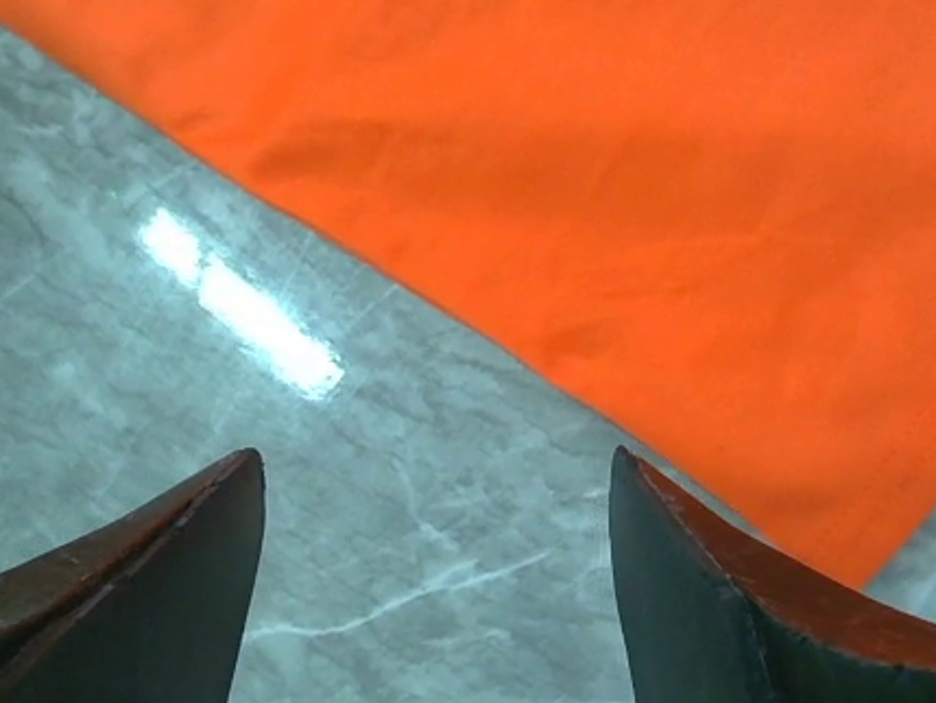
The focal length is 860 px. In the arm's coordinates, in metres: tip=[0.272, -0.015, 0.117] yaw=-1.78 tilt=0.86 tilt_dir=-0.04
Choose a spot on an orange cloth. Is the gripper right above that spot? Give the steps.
Orange cloth: pixel (753, 132)
Spot straight below the gripper: (520, 419)
Error right in the picture ≈ 0.066 m
Error up in the picture ≈ 0.080 m
Picture right, in the arm's axes = (cos(yaw), sin(yaw)) = (cos(-1.78), sin(-1.78)) = (-0.208, -0.978)
Picture up, in the arm's axes = (-sin(yaw), cos(yaw)) = (0.978, -0.208)
Move = error right * picture right + error up * picture up = 0.066 * (-0.208, -0.978) + 0.080 * (0.978, -0.208) = (0.065, -0.081) m
Target = tip + move = (0.272, -0.015) + (0.065, -0.081) = (0.337, -0.096) m
Distance to move = sqrt(0.065^2 + (-0.081)^2) = 0.104 m
Lined up (within 0.02 m)? 0.104 >= 0.02, so no
